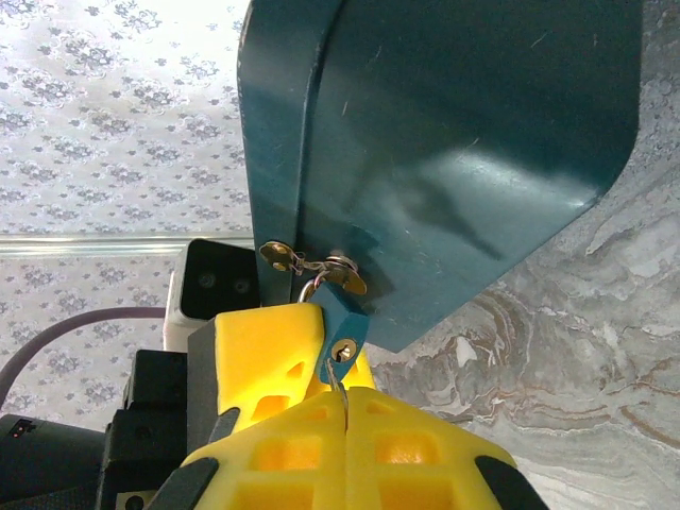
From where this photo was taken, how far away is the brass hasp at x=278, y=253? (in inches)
5.0 inches
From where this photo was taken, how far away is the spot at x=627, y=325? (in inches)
6.0 inches
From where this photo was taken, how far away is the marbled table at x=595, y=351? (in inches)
6.5 inches
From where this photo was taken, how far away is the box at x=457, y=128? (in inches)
2.8 inches
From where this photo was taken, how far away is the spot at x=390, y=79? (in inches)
2.7 inches
